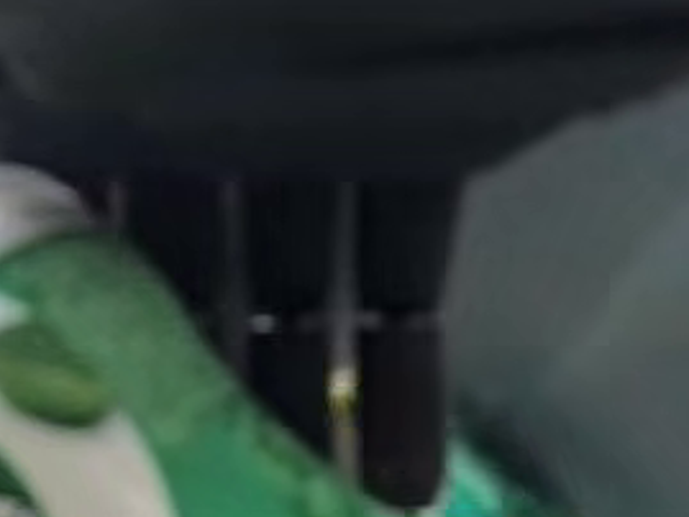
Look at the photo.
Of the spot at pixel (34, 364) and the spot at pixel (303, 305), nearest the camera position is the spot at pixel (34, 364).
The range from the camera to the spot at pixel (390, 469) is 11 cm.
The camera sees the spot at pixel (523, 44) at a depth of 6 cm.
